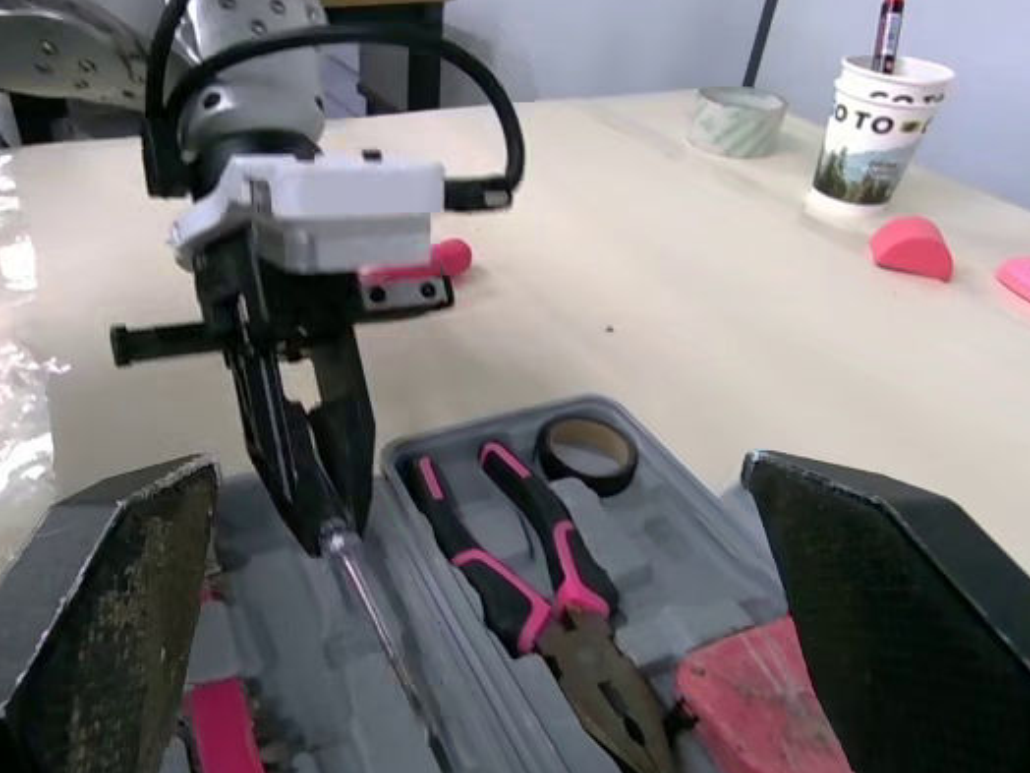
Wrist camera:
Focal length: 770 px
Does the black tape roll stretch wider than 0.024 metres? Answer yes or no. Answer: Yes
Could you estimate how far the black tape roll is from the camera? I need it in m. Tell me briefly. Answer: 0.333 metres or so.
